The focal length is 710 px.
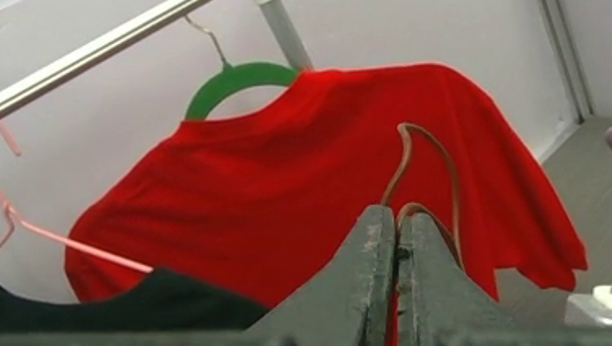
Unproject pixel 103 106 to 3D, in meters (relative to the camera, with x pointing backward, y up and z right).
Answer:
(-0.762, 0.070, -0.207)

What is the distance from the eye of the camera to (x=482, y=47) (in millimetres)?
1040

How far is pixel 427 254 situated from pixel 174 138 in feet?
1.811

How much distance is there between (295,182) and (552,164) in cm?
57.4

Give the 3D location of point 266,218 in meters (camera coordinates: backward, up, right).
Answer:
(-0.693, -0.043, -0.036)

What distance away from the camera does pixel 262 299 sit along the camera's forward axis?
0.724 metres

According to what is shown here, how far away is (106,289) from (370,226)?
0.579m

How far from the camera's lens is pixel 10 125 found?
721 mm

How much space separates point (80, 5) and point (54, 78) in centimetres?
21.5

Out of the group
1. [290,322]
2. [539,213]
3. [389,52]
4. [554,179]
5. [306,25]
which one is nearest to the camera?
[290,322]

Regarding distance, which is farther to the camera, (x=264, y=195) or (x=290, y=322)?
(x=264, y=195)

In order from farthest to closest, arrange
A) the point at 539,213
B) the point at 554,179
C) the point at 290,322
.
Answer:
the point at 554,179 → the point at 539,213 → the point at 290,322

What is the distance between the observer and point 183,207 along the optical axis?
0.673m

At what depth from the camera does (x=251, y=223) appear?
692 millimetres

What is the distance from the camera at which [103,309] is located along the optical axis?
0.557 m

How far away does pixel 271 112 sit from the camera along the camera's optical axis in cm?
64.8

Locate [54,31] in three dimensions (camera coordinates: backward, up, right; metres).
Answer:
(-0.740, 0.144, -0.249)

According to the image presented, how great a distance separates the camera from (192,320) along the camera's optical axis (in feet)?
1.700

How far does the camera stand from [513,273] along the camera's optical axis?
929mm

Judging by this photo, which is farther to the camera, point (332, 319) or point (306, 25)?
point (306, 25)

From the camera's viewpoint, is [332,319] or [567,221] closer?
[332,319]

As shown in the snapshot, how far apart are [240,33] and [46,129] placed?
0.736ft

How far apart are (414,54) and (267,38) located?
26.6 centimetres
